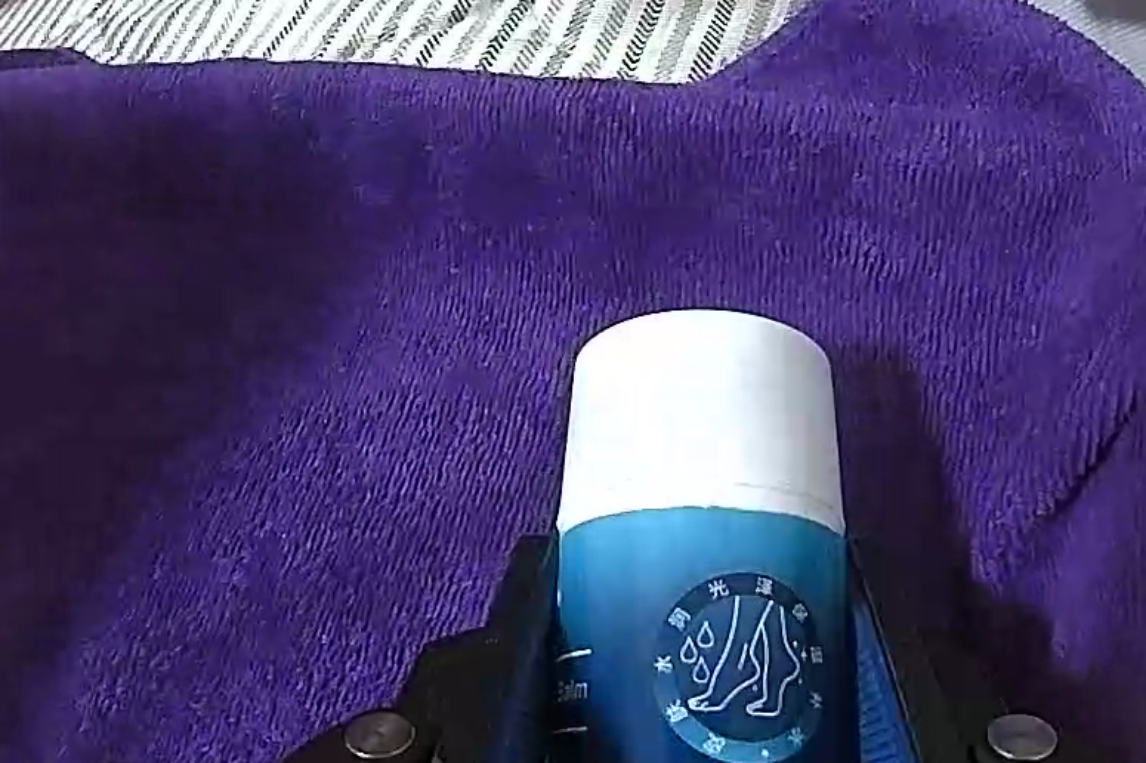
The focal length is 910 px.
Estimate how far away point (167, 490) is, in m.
0.141
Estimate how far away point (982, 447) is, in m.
0.123
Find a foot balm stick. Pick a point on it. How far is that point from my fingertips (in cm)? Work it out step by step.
Where the fingertips would meet: at (710, 583), depth ~ 12.9 cm
Foot balm stick: at (703, 677), depth ~ 8.7 cm
Ahead = object depth - fingertip depth = 8.7 - 12.9 = -4.2 cm
Right of the fingertips ~ -0.1 cm
Down from the fingertips ~ -0.2 cm
Straight-line distance = sqrt(ahead**2 + right**2 + down**2) = sqrt((-4.2)**2 + (-0.1)**2 + (-0.2)**2) = 4.2 cm
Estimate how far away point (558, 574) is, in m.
0.103
